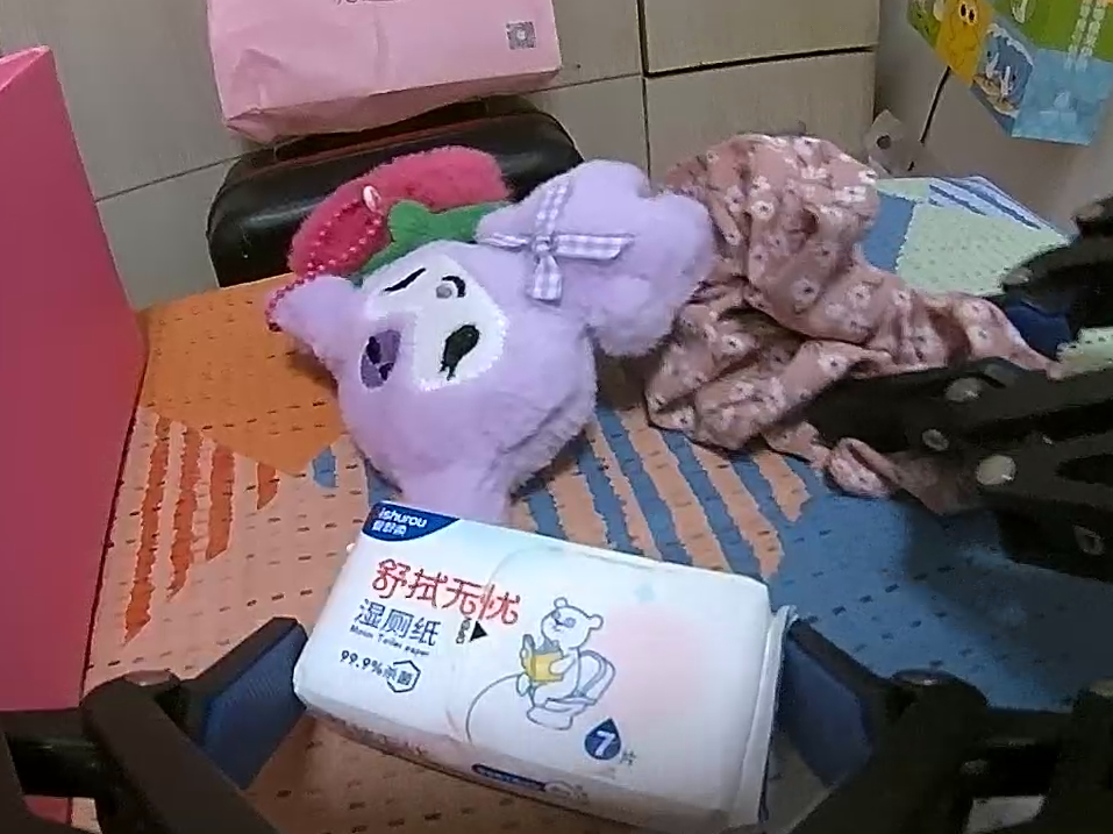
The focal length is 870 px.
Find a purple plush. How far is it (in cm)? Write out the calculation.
Pixel: (456, 354)
Endpoints: (347, 425), (708, 272)
Size in the image = √((708 - 347)² + (425 - 272)²) = 392 px
Actual size ≈ 9.2 cm
Depth = focal length · actual size / size in the image = 870 · 9.2 / 392 = 20.4 cm
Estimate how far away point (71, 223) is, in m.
0.212
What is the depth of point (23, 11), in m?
0.693
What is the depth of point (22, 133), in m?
0.181
